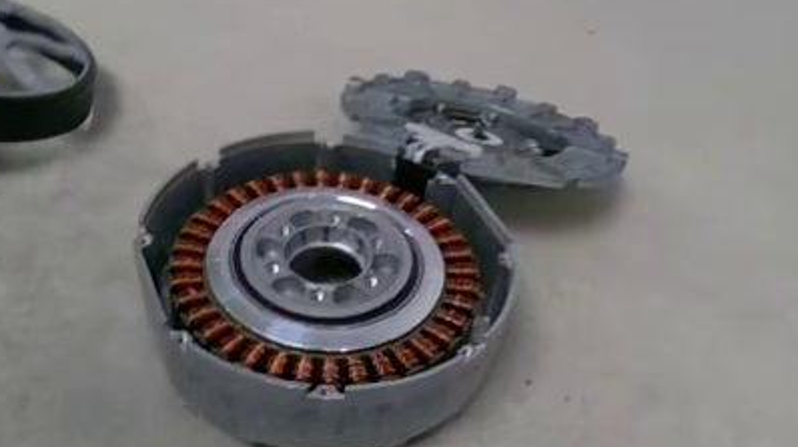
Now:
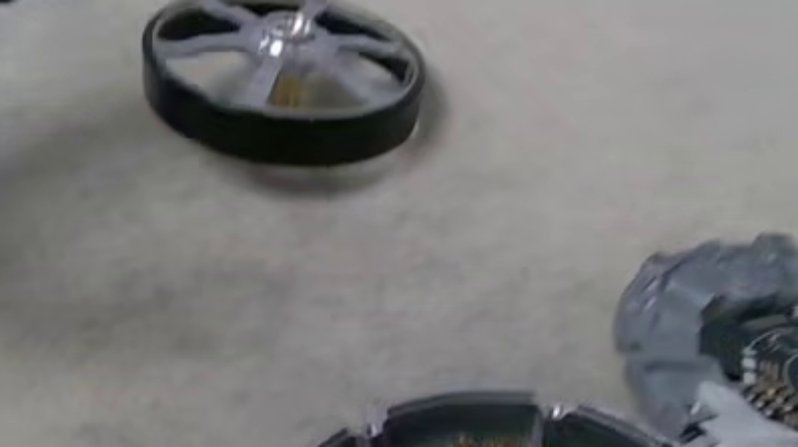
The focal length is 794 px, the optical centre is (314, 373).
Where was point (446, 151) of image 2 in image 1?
[114, 143]
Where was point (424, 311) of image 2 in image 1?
[68, 271]
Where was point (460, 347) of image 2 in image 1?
[95, 301]
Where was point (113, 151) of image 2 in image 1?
out of view
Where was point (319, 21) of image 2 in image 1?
out of view
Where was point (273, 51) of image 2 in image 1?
out of view
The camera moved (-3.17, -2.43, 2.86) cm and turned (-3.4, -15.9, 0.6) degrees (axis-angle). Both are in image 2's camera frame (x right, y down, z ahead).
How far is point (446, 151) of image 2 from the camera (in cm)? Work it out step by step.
Same point in image 1: (114, 143)
Lens distortion: small
Without the rotation = (114, 143) rotated by (3.4, 15.9, -0.6) degrees = (334, 100)
Disparity in x = 334 - 446 = -112 px
Pixels from centre = 334 - 314 = 20 px
Depth = (focal length * move right - pixels from centre * move ahead) / disparity = (794 * (-3.17) - 20 * 2.86) / (-112) = (-2516.98 - 57.2) / (-112) = -2574.18 / (-112) = 23.0 cm
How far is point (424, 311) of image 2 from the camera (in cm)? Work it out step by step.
Same point in image 1: (68, 271)
Lens distortion: small
Without the rotation = (68, 271) rotated by (3.4, 15.9, -0.6) degrees = (293, 229)
Disparity in x = 293 - 424 = -131 px
Pixels from centre = 293 - 314 = -21 px
Depth = (focal length * move right - pixels from centre * move ahead) / disparity = (794 * (-3.17) - (-21) * 2.86) / (-131) = (-2516.98 - (-60.06)) / (-131) = -2456.92 / (-131) = 18.8 cm
